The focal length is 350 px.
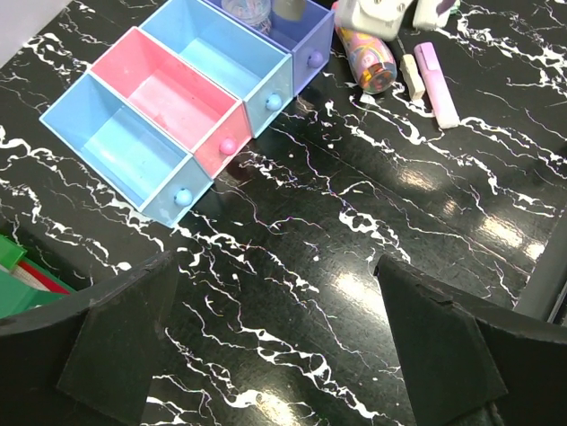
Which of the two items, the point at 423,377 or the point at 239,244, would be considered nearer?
the point at 423,377

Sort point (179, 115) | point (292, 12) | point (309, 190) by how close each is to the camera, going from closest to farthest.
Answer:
point (292, 12) < point (309, 190) < point (179, 115)

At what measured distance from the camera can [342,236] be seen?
1.270ft

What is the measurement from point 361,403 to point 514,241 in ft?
0.777

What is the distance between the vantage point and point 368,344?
35.2cm

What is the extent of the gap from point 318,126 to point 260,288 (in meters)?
0.205

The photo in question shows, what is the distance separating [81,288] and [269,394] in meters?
0.236

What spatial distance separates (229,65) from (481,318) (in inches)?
17.70

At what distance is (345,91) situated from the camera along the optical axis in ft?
1.452

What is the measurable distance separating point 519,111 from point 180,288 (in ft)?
1.477

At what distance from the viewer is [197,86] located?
0.406 meters

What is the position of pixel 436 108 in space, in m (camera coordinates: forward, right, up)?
(0.419, 0.183, 0.125)

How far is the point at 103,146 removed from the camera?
431 millimetres

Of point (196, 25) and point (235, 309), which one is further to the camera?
point (196, 25)

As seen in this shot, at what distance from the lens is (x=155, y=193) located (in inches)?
13.00

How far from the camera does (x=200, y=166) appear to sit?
0.366m

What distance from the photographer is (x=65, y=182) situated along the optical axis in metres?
0.423

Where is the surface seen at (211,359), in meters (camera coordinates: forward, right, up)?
(0.355, -0.074, -0.150)

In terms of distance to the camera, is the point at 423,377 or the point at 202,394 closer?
the point at 423,377

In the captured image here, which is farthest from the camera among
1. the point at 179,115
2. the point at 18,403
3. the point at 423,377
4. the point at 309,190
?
the point at 179,115

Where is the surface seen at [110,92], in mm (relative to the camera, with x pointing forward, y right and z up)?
(371, -184, 129)

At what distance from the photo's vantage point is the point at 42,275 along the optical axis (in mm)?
382

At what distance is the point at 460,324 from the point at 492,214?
14.04 inches
